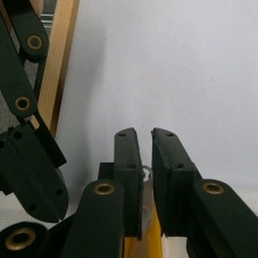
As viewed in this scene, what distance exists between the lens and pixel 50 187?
0.307ft

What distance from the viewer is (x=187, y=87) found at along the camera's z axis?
14.9cm

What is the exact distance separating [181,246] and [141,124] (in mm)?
61

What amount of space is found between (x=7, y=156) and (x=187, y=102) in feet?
0.33

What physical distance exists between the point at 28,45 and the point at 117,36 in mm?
88

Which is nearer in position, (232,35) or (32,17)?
(32,17)

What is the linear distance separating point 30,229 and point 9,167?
0.04 meters

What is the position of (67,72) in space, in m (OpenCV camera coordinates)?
(-0.038, -0.035, 0.152)

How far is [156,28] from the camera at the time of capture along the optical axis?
0.17m

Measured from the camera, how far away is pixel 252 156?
0.13 meters

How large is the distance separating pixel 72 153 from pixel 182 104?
0.07 m

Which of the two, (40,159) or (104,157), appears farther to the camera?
(104,157)

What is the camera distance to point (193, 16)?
17.5 centimetres

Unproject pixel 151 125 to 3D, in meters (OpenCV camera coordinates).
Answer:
(0.012, -0.002, 0.132)

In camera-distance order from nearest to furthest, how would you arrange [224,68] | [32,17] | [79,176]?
1. [32,17]
2. [79,176]
3. [224,68]

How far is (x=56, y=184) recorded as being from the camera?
3.70 inches

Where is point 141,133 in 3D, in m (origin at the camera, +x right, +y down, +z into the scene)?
(0.006, 0.002, 0.129)

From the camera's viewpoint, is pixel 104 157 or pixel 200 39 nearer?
pixel 104 157

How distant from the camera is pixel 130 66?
0.15 metres

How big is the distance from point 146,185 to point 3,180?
0.06 m

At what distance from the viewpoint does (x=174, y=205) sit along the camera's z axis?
6.7 centimetres

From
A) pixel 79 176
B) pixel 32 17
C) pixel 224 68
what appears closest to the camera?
pixel 32 17

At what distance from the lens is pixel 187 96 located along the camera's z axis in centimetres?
14.6
